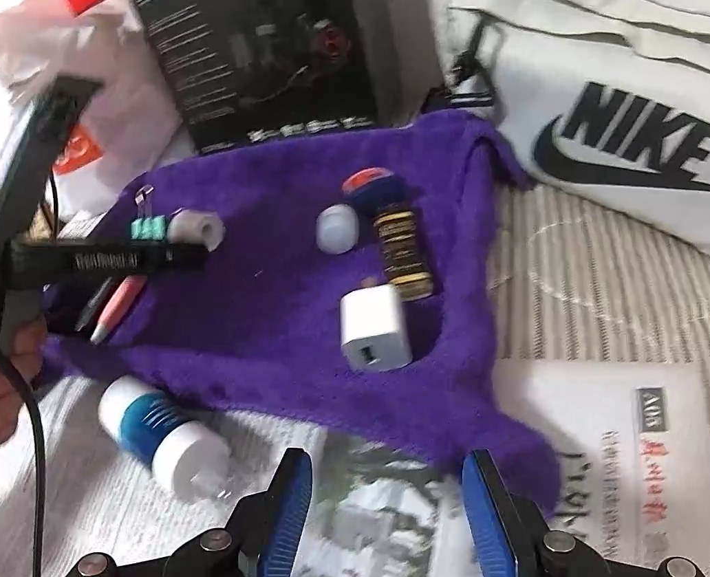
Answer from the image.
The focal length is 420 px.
> In this image, which is closer: point 534,331 or point 268,115?
point 534,331
> Say whether point 549,409 is located less than 8 cm from the camera that shot this. Return a boolean.
false
> In this picture, how far from the camera is point 116,149?
38.0 cm
> Point 640,153: less than 8.5 cm from camera? Return a boolean.
false
> Is point 539,7 more distant from the camera than 10 cm? Return a boolean.
true
> What's the camera's distance to point 598,168?
21.6 cm
> I'd like to know the distance between point 539,7 and point 549,409.
23.1 cm
